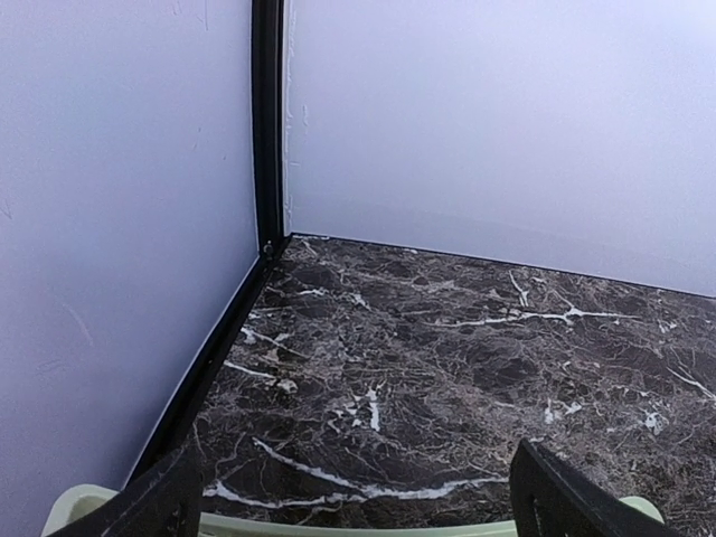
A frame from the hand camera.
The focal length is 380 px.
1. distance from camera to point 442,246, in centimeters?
51.1 cm.
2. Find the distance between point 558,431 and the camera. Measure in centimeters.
26.2 cm.
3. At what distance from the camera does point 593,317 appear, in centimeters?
38.5 cm.
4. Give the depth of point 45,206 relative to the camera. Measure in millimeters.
158 mm.
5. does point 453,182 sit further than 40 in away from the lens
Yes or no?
No.
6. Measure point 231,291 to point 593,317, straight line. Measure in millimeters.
430 mm.
